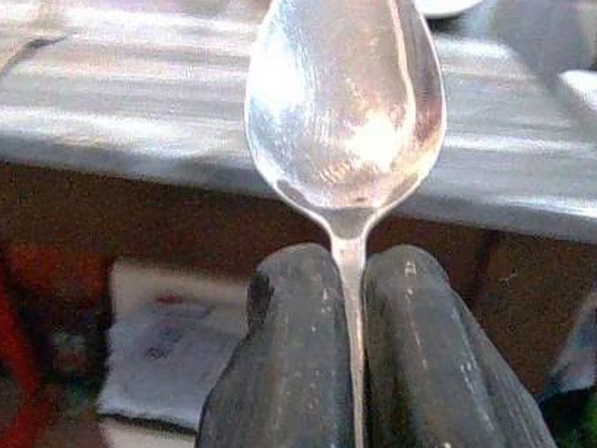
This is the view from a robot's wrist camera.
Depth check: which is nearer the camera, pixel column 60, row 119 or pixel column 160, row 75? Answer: pixel column 60, row 119
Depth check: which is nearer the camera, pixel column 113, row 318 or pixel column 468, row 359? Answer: pixel column 468, row 359
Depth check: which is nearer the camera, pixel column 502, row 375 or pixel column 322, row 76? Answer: pixel column 502, row 375
